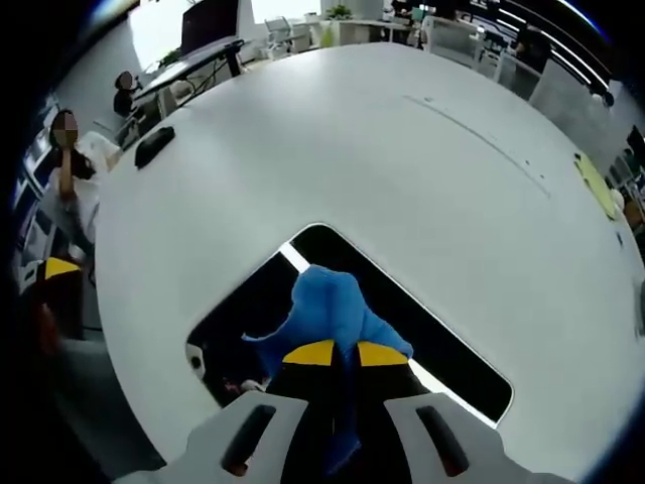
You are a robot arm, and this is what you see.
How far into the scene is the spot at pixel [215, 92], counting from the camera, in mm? 361 mm.
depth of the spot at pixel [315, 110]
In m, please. 0.259 m.
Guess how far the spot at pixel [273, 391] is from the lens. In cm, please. 6.1 cm.
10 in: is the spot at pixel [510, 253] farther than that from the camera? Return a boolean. False
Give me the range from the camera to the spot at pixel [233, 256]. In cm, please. 16.4 cm.
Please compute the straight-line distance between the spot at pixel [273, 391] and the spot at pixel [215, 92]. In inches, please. 23.5 in.
